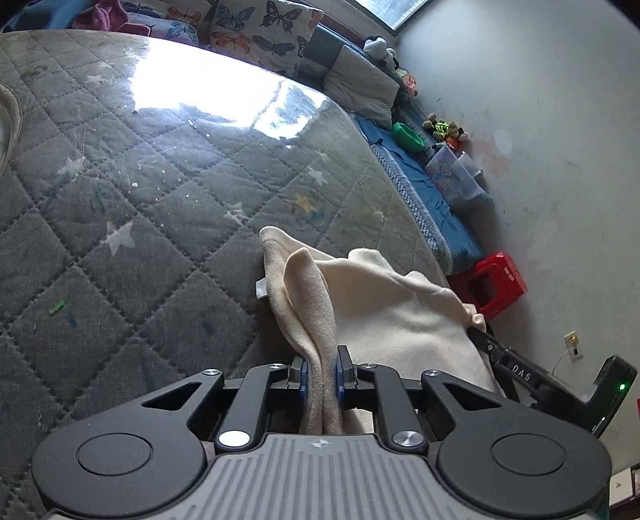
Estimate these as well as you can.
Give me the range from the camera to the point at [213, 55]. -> 1 ft
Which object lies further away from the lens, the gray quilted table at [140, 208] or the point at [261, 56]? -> the point at [261, 56]
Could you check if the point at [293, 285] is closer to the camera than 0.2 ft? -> no
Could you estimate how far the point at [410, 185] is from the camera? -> 5 ft
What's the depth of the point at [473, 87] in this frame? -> 5 ft
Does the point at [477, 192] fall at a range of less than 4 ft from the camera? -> no
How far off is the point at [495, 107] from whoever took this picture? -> 5 ft
